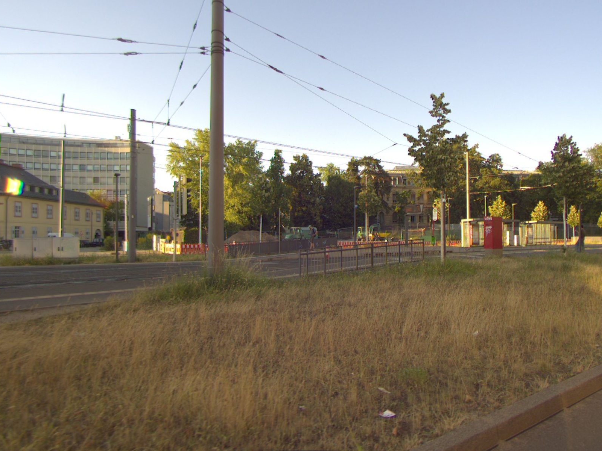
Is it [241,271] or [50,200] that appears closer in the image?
[241,271]

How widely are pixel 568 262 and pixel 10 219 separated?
78565 mm

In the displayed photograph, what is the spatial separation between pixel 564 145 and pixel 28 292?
22.7 metres

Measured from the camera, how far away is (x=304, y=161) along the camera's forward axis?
77.7 meters

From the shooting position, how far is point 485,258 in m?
15.4

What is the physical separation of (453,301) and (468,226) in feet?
107

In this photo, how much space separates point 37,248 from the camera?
64.7 feet

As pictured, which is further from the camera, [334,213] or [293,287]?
[334,213]

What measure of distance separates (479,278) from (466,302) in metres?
4.39

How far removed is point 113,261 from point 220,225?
38.1ft

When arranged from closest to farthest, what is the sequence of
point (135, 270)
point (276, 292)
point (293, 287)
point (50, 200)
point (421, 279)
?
point (276, 292), point (293, 287), point (421, 279), point (135, 270), point (50, 200)

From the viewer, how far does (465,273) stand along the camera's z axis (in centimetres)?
1147

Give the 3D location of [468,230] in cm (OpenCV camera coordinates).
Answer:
(1682, 45, 3661)

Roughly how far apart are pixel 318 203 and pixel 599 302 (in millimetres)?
67769

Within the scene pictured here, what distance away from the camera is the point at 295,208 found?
256ft

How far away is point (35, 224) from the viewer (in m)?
69.9

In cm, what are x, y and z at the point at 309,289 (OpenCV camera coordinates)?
(22, 154, 918)

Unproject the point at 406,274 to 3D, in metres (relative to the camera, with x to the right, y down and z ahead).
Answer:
(3.12, 1.40, 10.85)

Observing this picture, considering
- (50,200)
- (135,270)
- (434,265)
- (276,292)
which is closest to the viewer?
(276,292)

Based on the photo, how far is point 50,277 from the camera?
11814 millimetres

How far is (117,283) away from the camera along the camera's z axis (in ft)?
33.9

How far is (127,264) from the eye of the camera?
17.4 metres

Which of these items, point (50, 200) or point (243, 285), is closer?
point (243, 285)
